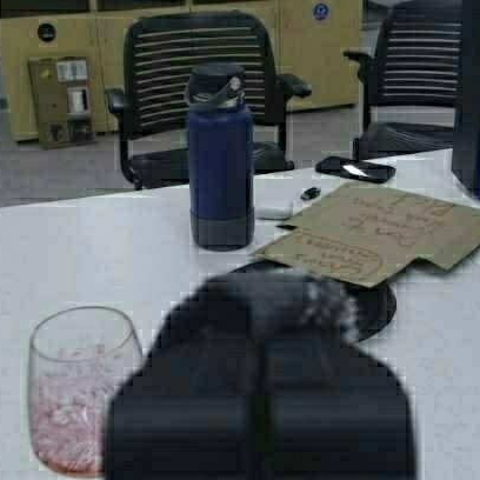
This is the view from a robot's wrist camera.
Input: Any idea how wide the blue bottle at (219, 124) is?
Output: 8.1 cm
